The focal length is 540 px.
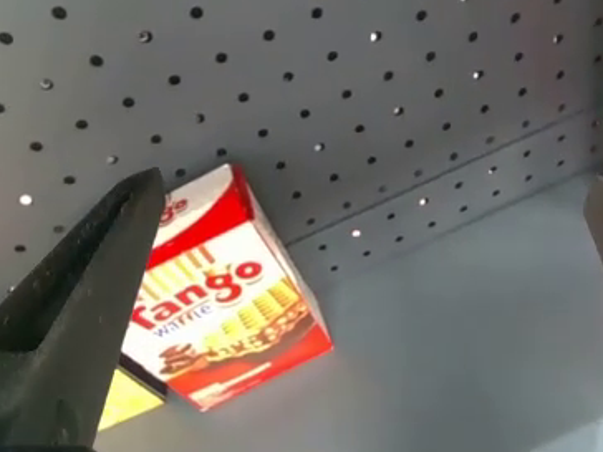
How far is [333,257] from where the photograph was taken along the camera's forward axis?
371 millimetres

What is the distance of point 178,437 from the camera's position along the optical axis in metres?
0.361

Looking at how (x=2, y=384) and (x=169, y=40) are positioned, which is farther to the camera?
(x=169, y=40)

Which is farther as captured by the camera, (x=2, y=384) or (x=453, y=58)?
(x=453, y=58)

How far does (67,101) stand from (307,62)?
4.56 inches

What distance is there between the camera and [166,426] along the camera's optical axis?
0.369 metres

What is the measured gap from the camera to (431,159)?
334 millimetres

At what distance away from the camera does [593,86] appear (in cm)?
32.5

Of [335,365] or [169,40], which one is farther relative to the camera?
[335,365]

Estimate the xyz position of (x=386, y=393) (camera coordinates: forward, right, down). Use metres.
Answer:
(0.329, 0.052, 0.102)

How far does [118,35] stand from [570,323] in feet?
0.953

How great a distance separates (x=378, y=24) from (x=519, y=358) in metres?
0.206

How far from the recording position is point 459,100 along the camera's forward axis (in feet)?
1.012

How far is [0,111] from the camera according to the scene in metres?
0.255

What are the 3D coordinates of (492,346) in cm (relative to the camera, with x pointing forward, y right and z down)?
(32.3, 11.6, 7.4)

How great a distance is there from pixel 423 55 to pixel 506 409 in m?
0.201

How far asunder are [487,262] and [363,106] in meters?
0.143

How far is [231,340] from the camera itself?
12.86 inches

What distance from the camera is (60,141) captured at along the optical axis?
272 mm

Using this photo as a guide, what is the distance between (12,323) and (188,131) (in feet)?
0.687

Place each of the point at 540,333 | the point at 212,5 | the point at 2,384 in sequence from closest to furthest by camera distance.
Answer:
1. the point at 2,384
2. the point at 212,5
3. the point at 540,333

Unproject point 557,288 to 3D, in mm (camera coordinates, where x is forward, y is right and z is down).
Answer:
(332, 161, 40)

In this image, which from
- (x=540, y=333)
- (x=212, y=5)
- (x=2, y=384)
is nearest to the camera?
(x=2, y=384)
